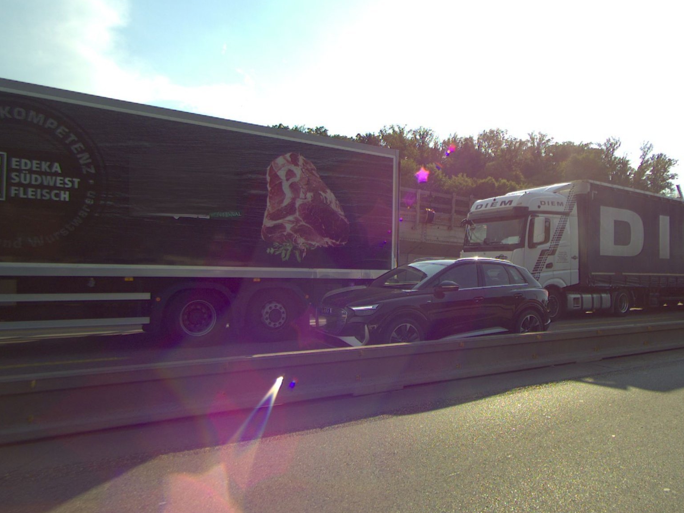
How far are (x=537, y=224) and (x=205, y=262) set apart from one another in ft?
28.3

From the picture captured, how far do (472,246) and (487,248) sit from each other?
0.68 m

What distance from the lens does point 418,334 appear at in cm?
554

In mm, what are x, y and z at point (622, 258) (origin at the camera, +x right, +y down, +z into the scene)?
(9239, 61, 13962)

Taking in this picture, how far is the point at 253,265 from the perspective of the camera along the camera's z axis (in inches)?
316

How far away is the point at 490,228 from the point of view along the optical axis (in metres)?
13.8

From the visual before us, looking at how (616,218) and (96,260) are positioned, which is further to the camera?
(616,218)

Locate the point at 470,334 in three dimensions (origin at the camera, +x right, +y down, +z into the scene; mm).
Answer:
(1744, 1004, 5839)

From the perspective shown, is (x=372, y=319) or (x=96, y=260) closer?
(x=372, y=319)

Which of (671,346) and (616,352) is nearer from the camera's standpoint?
(616,352)

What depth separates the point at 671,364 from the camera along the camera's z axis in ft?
20.7

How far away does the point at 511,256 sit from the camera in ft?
38.3

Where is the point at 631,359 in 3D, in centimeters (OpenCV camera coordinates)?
(463, 159, 675)

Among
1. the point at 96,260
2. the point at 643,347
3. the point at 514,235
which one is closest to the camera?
the point at 96,260

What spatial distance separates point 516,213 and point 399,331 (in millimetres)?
9044

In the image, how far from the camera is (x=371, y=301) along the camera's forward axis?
6.46 m

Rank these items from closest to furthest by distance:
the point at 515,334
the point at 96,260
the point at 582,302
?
the point at 515,334 < the point at 96,260 < the point at 582,302

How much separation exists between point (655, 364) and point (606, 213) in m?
8.57

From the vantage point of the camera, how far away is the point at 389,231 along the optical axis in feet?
29.4

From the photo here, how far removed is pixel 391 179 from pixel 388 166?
0.93ft

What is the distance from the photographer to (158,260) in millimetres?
7311

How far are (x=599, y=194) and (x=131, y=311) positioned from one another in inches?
520

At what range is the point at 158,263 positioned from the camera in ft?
24.0
